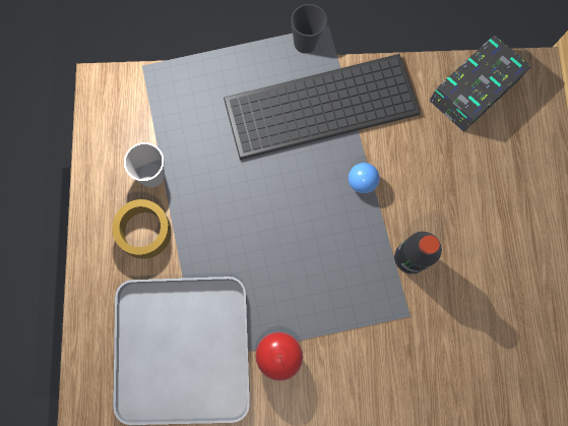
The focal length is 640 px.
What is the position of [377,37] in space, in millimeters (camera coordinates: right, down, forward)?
(294, -557, 2059)

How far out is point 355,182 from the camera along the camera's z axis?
3.898 ft

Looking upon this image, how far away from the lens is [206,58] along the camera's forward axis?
50.56 inches

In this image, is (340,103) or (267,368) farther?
(340,103)

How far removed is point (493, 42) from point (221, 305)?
70.9 cm

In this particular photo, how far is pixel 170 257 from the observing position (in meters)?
1.190

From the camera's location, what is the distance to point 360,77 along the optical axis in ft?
4.156

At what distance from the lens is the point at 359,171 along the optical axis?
1.184 meters

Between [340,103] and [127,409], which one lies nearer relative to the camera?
[127,409]

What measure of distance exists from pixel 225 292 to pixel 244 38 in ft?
3.673

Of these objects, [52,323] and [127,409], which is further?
[52,323]

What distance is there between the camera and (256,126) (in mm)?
1239

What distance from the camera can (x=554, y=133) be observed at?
50.12 inches

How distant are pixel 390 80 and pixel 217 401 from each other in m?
0.684

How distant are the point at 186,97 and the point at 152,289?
0.386m

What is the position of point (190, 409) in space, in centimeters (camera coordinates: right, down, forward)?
(-16.4, 34.4, 112.6)

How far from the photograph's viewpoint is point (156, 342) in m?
1.150
